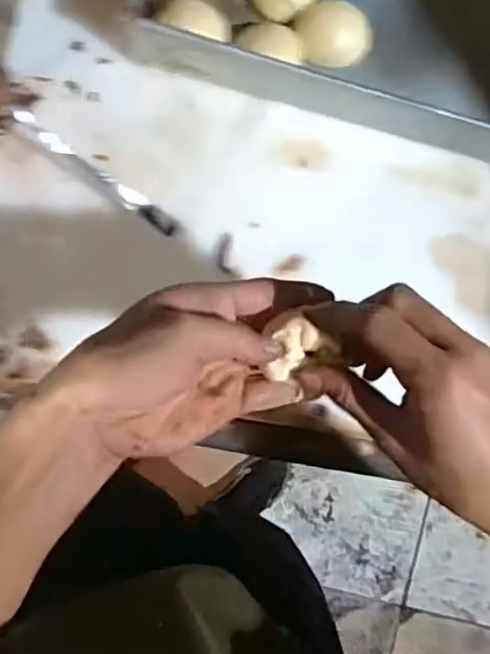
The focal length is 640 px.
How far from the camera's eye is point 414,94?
500 millimetres

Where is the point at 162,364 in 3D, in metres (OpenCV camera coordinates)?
(-0.037, 0.016, 0.283)

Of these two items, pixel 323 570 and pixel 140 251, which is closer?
pixel 140 251

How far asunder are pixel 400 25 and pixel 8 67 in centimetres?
31.4

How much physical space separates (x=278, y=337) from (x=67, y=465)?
0.393 feet

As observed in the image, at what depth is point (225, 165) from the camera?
0.480 m

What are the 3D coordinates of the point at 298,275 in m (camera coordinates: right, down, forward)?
(0.040, -0.041, 0.496)

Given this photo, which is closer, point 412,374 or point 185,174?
point 412,374

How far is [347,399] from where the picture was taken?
12.31 inches

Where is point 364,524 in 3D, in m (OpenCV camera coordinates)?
(0.252, 0.418, 1.389)

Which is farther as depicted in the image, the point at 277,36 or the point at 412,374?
the point at 277,36

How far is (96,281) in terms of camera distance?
1.520 feet

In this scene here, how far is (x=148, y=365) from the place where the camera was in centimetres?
28.3

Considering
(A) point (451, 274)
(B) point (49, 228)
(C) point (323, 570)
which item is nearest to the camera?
(B) point (49, 228)

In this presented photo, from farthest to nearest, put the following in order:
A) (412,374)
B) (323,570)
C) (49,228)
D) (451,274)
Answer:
(323,570) > (451,274) > (49,228) > (412,374)

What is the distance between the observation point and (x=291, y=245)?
493mm

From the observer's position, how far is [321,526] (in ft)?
4.547

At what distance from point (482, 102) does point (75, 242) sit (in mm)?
331

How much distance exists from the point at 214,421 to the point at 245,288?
0.070m

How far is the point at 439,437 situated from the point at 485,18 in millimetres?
393

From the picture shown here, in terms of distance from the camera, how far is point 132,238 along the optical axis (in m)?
0.464

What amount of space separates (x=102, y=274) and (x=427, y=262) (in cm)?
25.5

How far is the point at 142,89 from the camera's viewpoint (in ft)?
1.566
